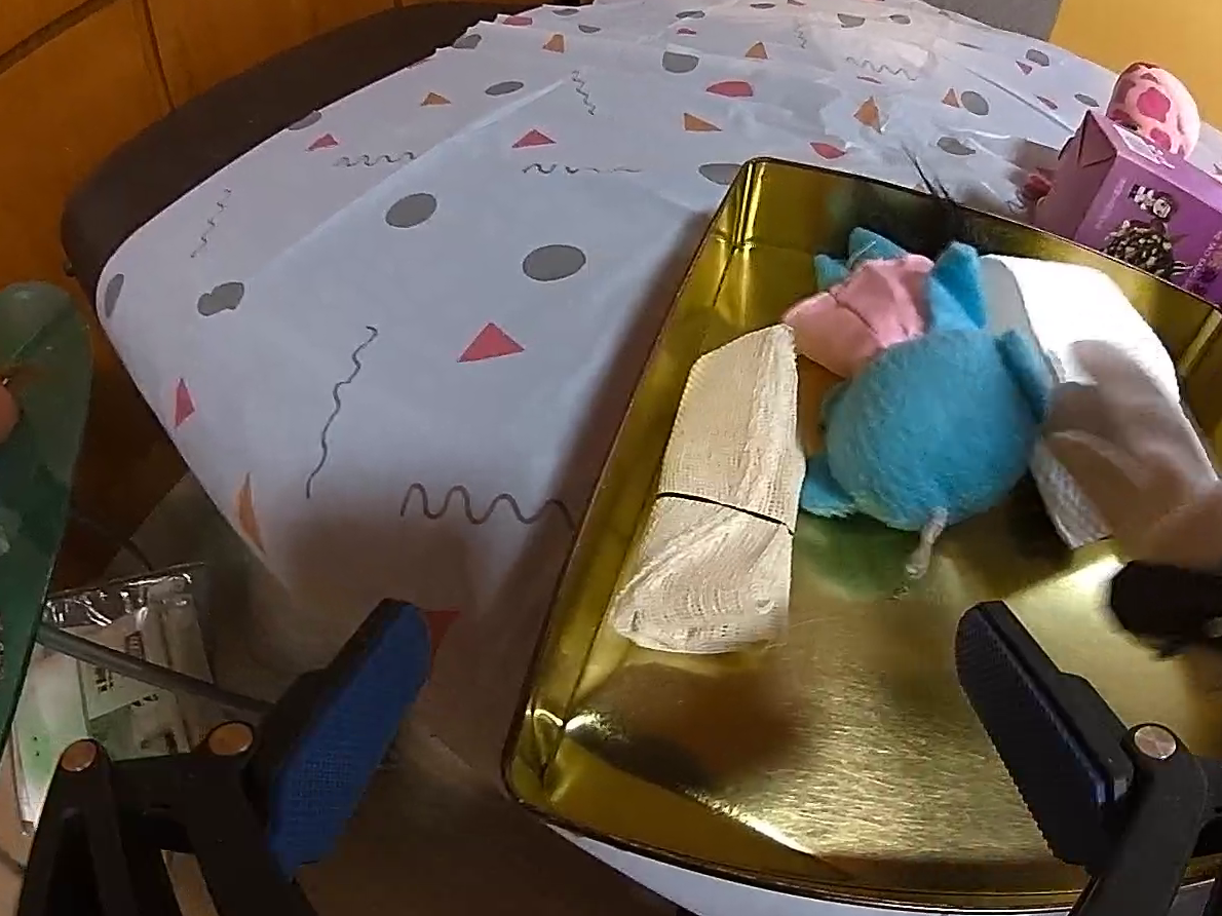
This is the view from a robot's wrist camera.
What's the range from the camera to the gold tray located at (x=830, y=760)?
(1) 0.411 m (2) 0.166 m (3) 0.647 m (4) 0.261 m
(2)
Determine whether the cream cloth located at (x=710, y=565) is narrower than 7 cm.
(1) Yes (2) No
(1)
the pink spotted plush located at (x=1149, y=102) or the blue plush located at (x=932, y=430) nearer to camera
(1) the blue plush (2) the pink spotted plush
(1)
